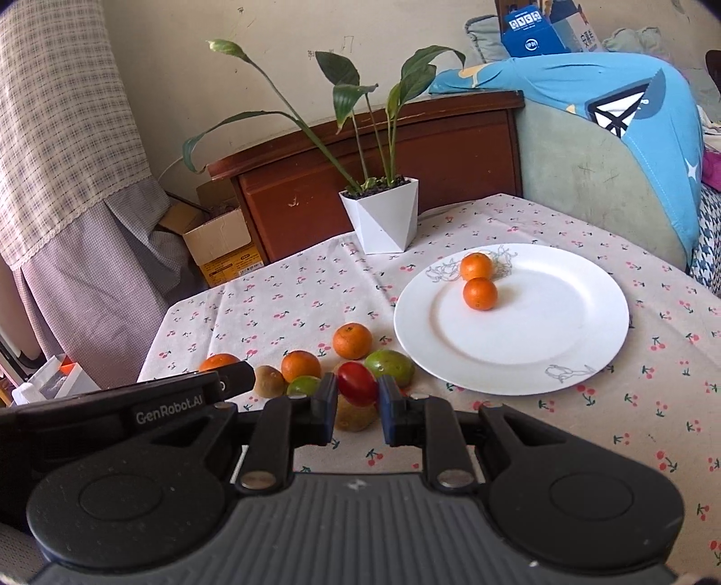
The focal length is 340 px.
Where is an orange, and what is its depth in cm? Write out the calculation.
Location: (351, 340)
Edges: (332, 341), (372, 341)
Span in the image = 372 − 332 = 40 px
Real span ≈ 3.2 cm
Depth = focal length × real span / span in the image = 340 × 3.2 / 40 = 27.2 cm
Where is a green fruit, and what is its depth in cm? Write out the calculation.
Location: (381, 362)
Edges: (367, 356), (413, 376)
Span in the image = √((413 − 367)² + (376 − 356)²) = 50 px
Real span ≈ 3.5 cm
Depth = focal length × real span / span in the image = 340 × 3.5 / 50 = 23.8 cm
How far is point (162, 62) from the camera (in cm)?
58.1
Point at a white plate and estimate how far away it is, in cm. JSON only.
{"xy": [557, 326], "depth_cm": 23.1}
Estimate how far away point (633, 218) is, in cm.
30.5
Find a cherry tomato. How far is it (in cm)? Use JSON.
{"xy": [356, 382], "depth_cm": 13.6}
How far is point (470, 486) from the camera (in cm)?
5.3
